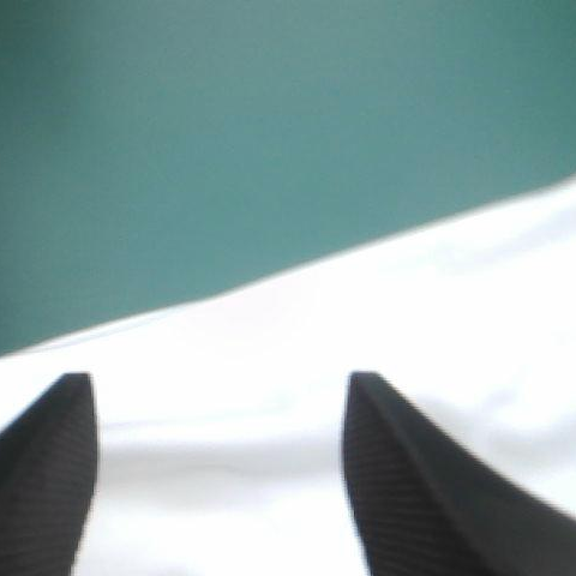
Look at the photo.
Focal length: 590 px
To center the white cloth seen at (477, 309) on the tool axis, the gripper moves 12.6 centimetres right and 5.5 centimetres down.
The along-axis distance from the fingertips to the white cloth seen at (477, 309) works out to 16.3 centimetres.
